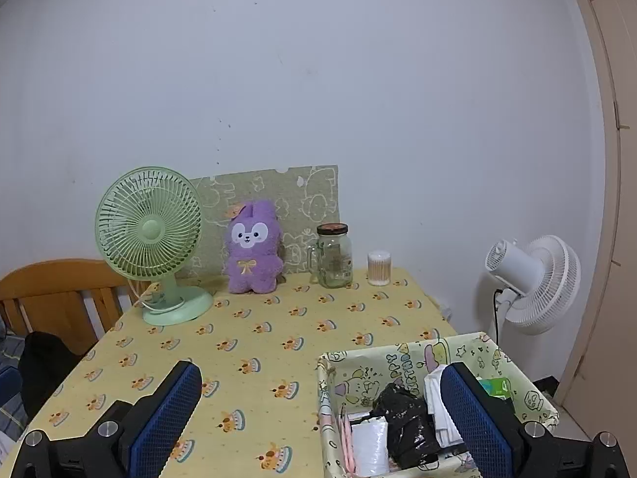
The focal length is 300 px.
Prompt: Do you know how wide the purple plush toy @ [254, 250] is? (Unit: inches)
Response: Around 5.0in

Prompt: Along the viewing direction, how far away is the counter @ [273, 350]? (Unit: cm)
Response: Around 48.3cm

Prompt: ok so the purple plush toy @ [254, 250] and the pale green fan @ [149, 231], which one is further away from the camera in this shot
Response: The purple plush toy

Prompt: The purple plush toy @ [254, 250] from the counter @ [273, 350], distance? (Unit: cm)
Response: Around 27.8cm

